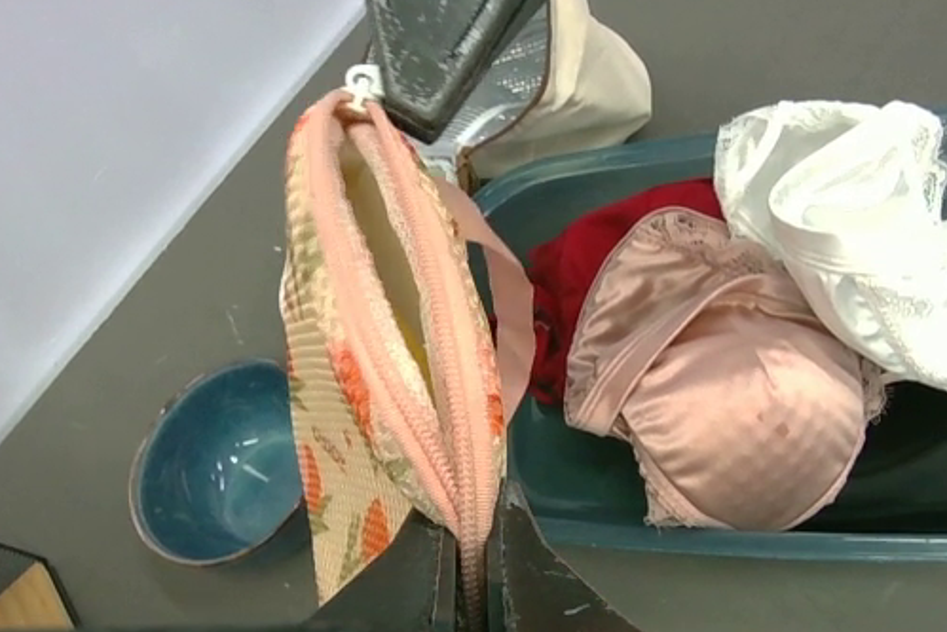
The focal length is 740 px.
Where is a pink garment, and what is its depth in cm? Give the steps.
Position in the image: (703, 361)
Edge pixels: (600, 271), (819, 508)
Span in the image = sqrt((819 - 600)**2 + (508 - 271)**2) = 323 px
Physical span ~ 16.0 cm
Distance from the camera = focal length * physical span / span in the image = 740 * 16.0 / 323 = 36.7 cm
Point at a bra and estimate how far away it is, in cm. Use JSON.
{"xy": [834, 185], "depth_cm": 36.2}
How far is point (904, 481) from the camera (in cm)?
34.2
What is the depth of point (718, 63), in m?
0.569
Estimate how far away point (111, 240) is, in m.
0.671
